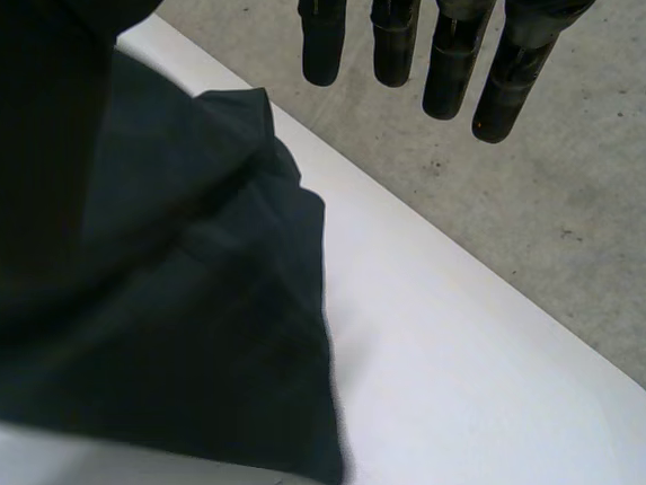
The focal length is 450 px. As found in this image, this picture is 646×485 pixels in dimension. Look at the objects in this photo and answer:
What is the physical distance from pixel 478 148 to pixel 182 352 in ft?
1.842

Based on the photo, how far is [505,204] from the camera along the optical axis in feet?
2.143

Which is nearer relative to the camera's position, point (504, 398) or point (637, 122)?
point (504, 398)

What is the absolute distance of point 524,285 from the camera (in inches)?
26.24

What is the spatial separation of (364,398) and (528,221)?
18.89 inches

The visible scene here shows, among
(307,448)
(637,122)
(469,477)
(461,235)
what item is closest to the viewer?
(307,448)

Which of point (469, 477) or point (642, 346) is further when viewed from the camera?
point (642, 346)

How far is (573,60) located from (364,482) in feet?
1.941

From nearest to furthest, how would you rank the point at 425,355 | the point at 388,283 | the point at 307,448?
the point at 307,448, the point at 425,355, the point at 388,283

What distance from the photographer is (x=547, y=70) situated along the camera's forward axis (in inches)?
23.46

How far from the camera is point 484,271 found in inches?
25.73

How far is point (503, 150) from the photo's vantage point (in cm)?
63.9

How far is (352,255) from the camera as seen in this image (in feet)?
1.404

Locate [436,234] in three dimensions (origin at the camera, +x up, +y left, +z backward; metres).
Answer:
(0.013, -0.169, -0.670)

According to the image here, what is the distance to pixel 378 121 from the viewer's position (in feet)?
2.300

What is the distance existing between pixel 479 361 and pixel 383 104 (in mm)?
435

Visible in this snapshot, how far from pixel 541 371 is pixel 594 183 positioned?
0.289 m

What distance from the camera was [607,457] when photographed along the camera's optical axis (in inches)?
15.55

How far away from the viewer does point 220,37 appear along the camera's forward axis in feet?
2.554

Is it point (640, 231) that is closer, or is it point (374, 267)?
point (374, 267)

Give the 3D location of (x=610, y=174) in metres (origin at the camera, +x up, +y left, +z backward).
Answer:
(0.090, -0.378, -0.594)

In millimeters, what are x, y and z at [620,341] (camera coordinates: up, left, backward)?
(-138, -415, -632)

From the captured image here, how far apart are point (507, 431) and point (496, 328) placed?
17.2cm
